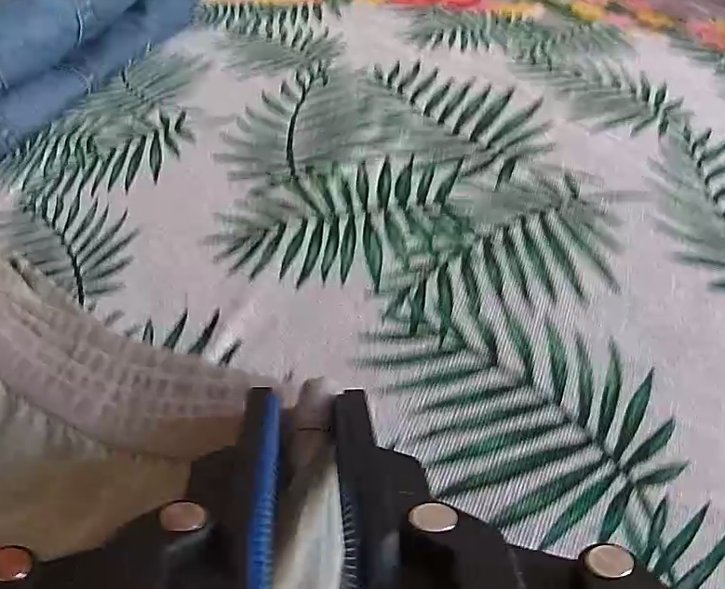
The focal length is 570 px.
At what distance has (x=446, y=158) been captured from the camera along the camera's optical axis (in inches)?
9.82

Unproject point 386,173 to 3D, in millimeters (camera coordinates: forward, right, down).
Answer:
(245, 11, -51)

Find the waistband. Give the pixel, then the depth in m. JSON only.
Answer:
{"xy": [125, 372], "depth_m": 0.155}

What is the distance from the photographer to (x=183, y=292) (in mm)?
207

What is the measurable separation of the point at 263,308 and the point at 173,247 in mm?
53

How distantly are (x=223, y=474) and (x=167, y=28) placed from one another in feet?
1.184

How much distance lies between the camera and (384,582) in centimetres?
7.1

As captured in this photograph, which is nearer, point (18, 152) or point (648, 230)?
point (648, 230)

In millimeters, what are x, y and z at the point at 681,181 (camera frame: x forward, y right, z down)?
(229, 144, -48)

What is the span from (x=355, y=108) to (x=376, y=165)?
0.170 feet

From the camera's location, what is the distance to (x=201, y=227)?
231 millimetres

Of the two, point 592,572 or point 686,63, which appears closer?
point 592,572

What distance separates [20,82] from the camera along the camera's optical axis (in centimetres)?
27.5

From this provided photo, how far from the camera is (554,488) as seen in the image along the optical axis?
0.146 meters

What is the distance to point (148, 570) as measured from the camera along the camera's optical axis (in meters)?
0.066

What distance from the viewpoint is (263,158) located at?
0.853 feet

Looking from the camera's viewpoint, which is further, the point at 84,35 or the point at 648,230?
the point at 84,35

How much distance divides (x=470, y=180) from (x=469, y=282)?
0.193 ft
